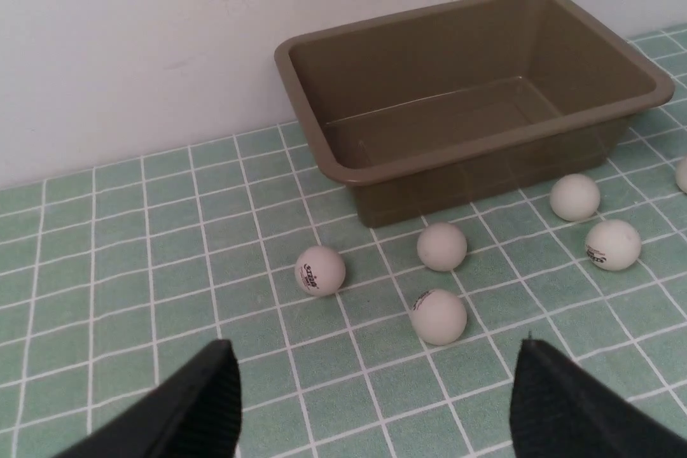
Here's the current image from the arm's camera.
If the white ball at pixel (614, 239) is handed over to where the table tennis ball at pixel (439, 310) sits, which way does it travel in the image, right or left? left
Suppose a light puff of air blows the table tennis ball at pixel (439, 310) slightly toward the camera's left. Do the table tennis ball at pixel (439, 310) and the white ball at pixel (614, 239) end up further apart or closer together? further apart
